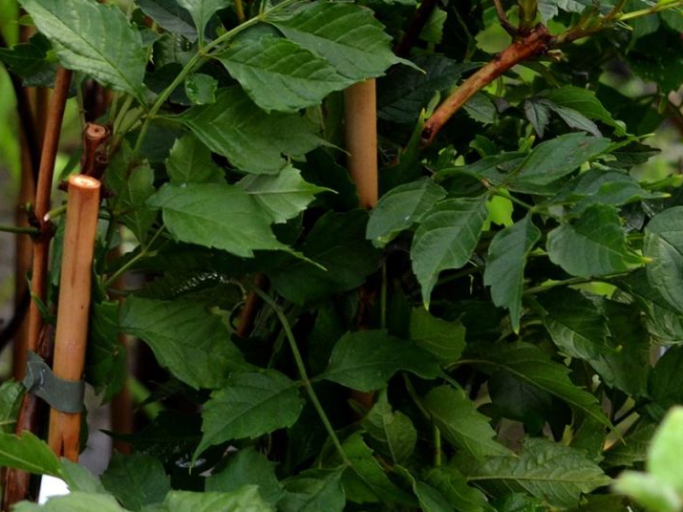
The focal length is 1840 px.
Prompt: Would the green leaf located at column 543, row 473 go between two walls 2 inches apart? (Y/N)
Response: Y

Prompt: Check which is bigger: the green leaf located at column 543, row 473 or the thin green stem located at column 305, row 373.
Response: The thin green stem

